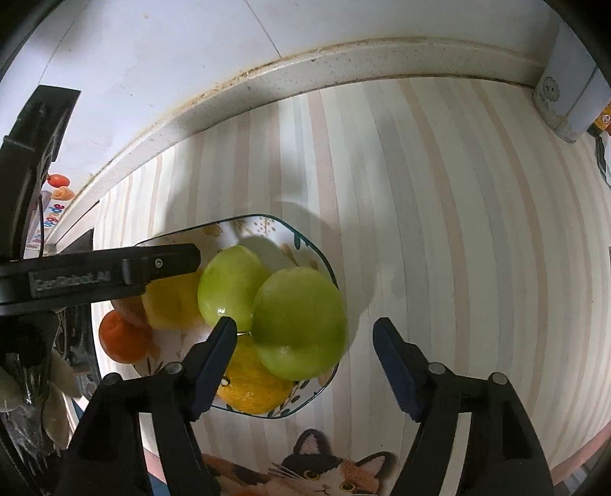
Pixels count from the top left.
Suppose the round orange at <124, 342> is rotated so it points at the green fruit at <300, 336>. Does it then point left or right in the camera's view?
right
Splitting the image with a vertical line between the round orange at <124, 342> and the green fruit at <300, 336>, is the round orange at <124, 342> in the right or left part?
left
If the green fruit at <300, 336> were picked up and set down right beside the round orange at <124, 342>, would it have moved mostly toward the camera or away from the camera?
away from the camera
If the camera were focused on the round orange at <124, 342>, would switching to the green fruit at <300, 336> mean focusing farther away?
no
